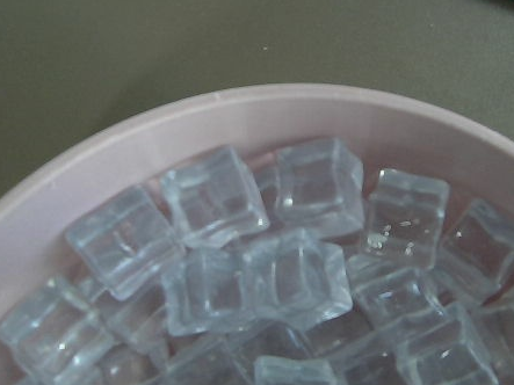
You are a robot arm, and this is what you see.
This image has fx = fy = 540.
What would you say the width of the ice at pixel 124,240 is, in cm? I'd say 2.5 cm.
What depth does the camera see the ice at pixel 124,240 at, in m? The ice at pixel 124,240 sits about 0.154 m away.
